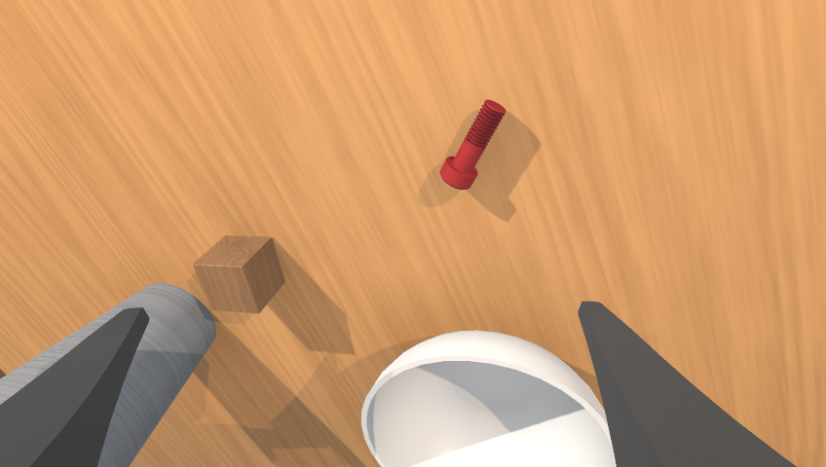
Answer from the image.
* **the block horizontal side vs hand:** Left
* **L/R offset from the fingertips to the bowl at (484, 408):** Right 56 millimeters
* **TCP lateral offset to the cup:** Left 133 millimeters
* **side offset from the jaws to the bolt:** Right 38 millimeters
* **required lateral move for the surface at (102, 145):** Left
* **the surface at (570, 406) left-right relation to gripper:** Right
